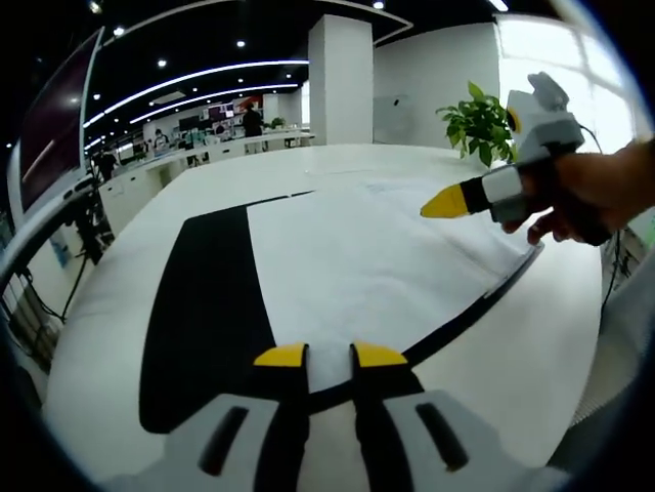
Which of the two, the spot at pixel [473, 261] or the spot at pixel [182, 338], is further from the camera?

the spot at pixel [473, 261]

Which one is more in the foreground, the spot at pixel [239, 287] or the spot at pixel [402, 336]?

the spot at pixel [402, 336]

How long would a straight line from the spot at pixel [239, 287] to the spot at pixel [402, 336] be?

13.4 cm

camera to the spot at pixel [331, 191] distance pls

35.2 cm

Tell me by how much the spot at pixel [438, 281] is farther from the camera than the spot at pixel [235, 377].

5.7 cm

